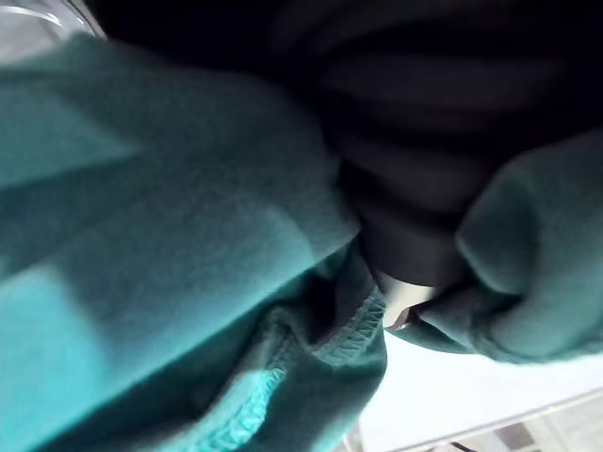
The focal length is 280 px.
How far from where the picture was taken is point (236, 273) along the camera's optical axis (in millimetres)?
90

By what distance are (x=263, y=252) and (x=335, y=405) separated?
0.184ft

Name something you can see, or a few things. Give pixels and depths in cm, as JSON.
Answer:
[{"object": "cloth", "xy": [159, 235], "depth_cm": 7.5}]

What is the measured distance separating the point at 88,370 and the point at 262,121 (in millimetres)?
81

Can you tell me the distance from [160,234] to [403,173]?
6.2 centimetres

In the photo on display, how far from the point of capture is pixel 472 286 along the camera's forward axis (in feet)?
0.280

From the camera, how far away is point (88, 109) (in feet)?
0.242

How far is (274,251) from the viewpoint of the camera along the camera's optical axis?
8.5cm

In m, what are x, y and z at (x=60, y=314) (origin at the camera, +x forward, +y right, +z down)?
(0.084, -0.073, 0.023)

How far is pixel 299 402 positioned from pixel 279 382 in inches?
0.40

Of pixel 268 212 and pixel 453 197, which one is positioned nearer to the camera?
pixel 453 197

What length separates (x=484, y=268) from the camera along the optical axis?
6.1cm

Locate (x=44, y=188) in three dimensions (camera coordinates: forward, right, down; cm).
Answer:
(6.4, -5.9, -1.0)

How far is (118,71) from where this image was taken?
0.068 meters

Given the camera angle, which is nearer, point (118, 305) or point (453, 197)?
point (453, 197)

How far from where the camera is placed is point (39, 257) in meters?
0.069

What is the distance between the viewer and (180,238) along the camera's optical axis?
8.0 centimetres
